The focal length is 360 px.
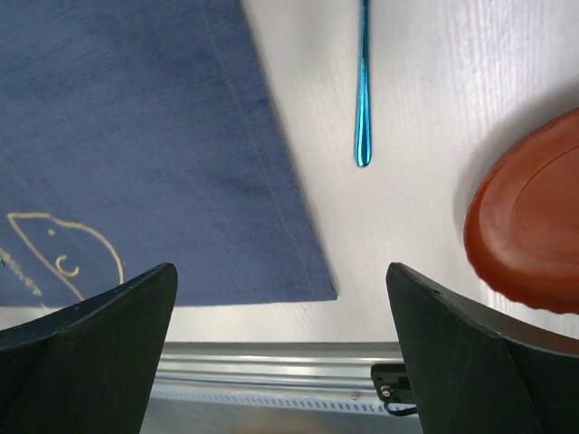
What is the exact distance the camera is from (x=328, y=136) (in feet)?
0.777

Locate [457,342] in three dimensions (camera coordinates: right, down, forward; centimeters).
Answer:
(4.3, 3.1, 8.9)

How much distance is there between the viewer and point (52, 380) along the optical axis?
0.070m

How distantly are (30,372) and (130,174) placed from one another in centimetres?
25.3

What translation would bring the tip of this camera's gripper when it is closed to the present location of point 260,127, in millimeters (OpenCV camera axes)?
(-16, -83, 91)

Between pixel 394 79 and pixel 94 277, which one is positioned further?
pixel 94 277

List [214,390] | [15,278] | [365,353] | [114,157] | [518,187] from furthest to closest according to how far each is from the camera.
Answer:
[214,390]
[15,278]
[365,353]
[114,157]
[518,187]

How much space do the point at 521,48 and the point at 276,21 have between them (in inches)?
5.18

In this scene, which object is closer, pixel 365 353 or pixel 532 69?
pixel 532 69

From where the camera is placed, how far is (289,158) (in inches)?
9.84

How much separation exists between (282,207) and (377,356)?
21.7 cm

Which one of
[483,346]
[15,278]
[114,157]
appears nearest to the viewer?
[483,346]

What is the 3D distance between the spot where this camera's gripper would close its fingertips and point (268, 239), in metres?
0.156

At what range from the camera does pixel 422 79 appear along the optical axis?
0.663 feet

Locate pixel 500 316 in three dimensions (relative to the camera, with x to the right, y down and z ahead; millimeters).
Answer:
(55, 25, 91)

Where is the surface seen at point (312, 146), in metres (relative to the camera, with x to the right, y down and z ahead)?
(0.016, -0.051, 0.245)

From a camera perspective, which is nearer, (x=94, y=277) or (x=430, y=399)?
(x=430, y=399)

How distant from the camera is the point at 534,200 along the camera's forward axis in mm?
232

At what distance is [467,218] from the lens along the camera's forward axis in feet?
0.769

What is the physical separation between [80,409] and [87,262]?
0.358m

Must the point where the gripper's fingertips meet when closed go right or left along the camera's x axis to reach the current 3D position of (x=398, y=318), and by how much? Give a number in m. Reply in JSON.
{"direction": "right", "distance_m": 0.046}

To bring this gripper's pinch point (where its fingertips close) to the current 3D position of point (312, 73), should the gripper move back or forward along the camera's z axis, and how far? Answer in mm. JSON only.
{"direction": "forward", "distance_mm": 65}

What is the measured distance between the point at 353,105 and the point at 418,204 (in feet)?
0.288

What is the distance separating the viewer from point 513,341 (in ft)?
0.236

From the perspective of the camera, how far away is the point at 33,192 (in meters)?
0.333

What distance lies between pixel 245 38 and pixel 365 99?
0.080m

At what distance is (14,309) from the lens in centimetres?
51.5
